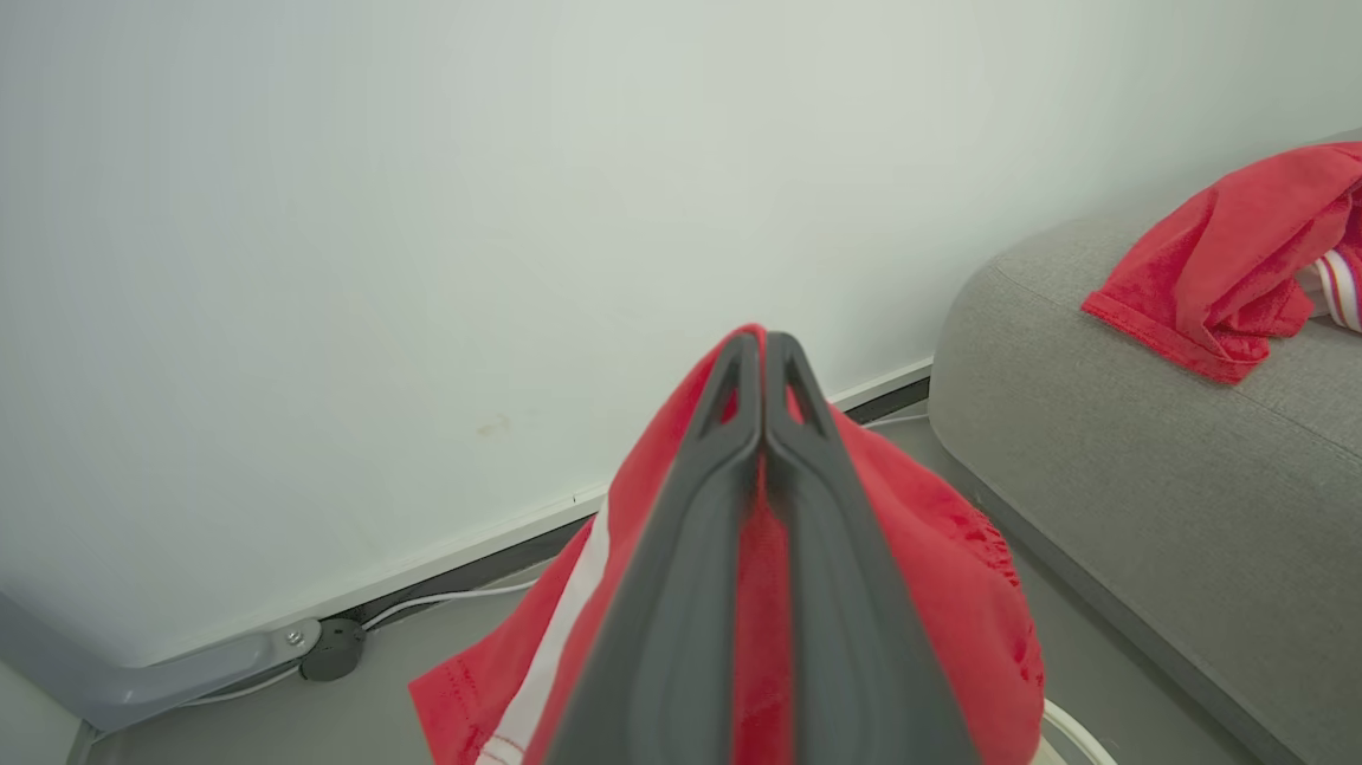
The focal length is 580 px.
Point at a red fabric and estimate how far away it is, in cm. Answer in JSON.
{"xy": [1200, 293], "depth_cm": 37.3}
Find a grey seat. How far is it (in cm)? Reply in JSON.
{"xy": [1258, 514], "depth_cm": 34.9}
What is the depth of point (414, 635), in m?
0.567
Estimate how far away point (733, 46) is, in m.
0.483
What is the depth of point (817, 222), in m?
0.613
